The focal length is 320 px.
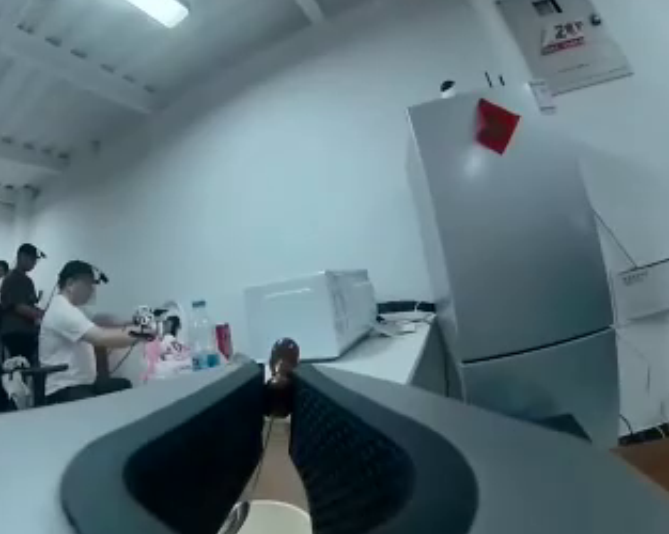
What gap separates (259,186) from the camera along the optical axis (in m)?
1.903

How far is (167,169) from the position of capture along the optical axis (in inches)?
86.89

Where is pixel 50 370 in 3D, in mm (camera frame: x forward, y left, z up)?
(1142, 1279, -533)

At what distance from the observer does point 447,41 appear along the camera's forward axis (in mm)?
1502

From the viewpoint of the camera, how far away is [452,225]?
0.964 meters

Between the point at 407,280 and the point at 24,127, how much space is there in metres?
3.741

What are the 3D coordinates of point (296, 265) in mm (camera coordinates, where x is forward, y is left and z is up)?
(1807, 214, 4)

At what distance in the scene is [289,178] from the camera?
6.007 ft

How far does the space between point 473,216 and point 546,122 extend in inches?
15.94

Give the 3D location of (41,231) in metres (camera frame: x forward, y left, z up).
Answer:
(3.047, 3.635, 0.332)

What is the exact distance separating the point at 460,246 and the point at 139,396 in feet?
3.223

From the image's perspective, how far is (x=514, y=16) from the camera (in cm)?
117.8

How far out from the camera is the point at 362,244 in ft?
5.500

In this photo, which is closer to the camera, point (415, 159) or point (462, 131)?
point (462, 131)

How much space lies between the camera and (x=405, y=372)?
0.704 metres

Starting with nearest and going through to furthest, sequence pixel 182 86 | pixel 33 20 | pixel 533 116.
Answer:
pixel 533 116, pixel 33 20, pixel 182 86

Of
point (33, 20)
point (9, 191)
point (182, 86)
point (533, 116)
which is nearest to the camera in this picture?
point (533, 116)

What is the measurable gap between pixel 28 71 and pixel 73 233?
1.695m

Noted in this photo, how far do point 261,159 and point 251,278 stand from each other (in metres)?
0.754

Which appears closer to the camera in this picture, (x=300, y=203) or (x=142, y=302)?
(x=300, y=203)

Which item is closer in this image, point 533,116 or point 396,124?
point 533,116

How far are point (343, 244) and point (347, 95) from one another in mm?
871

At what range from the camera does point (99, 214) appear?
2534 millimetres
